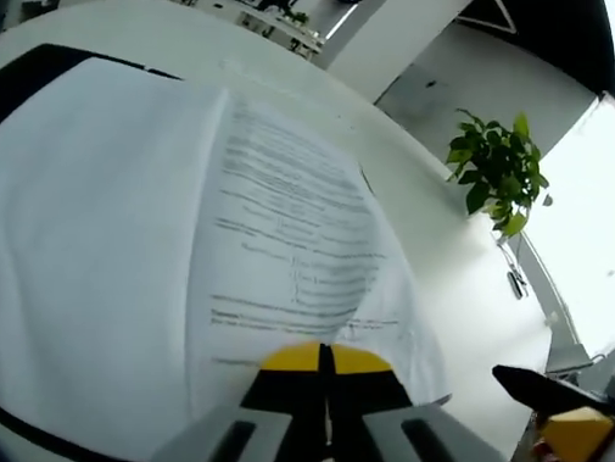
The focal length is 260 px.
real distance the spot at pixel [386, 48] to the spot at pixel [288, 333]:
2.964 m.
real distance the spot at pixel [389, 81] to the spot at pixel [303, 157]:
2.946 m.
real distance the spot at pixel [424, 120] to the spot at pixel [348, 93]:
2.395 m.
farther-by the spot at pixel [386, 48] vs the spot at pixel [303, 157]:
1.901 m.
distance from camera to the spot at pixel [389, 81]:
2.486 m.
